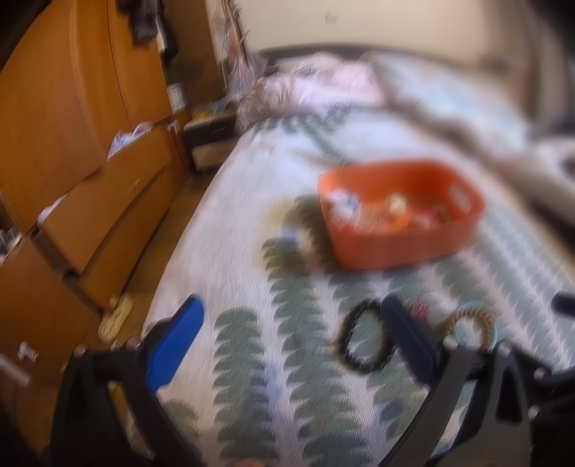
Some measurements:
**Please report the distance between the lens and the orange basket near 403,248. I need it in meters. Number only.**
0.20

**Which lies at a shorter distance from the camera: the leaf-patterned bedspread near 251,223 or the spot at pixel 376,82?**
leaf-patterned bedspread near 251,223

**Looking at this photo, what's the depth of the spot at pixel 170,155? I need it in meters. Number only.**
1.03

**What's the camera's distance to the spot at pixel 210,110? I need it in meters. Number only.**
1.48

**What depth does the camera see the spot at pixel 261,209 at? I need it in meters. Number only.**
0.35

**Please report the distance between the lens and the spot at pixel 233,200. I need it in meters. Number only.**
0.39

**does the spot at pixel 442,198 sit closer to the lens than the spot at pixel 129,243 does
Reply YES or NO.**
YES

